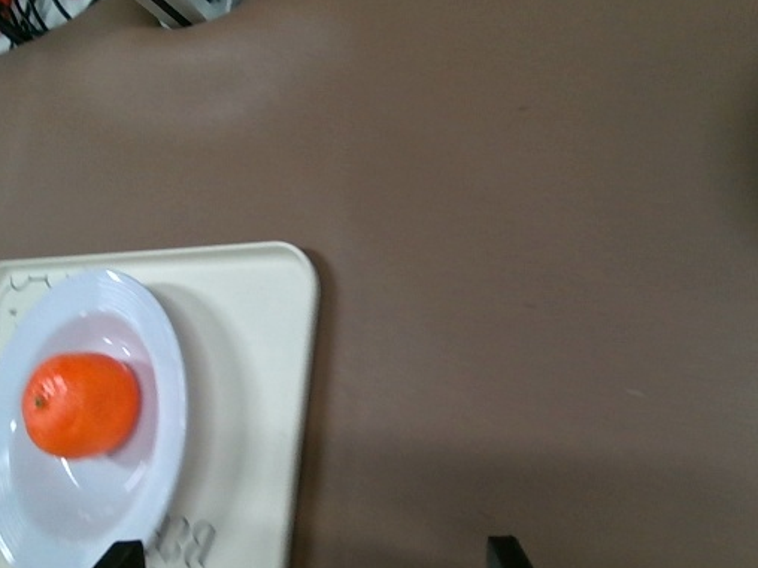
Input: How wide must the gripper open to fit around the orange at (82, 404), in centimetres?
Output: 7.4 cm.
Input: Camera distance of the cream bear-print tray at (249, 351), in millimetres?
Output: 371 mm.
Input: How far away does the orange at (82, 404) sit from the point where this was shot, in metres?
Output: 0.365 m.
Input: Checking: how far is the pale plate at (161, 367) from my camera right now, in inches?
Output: 15.3 in.
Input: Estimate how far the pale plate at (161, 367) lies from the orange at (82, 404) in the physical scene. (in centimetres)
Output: 5.4 cm.
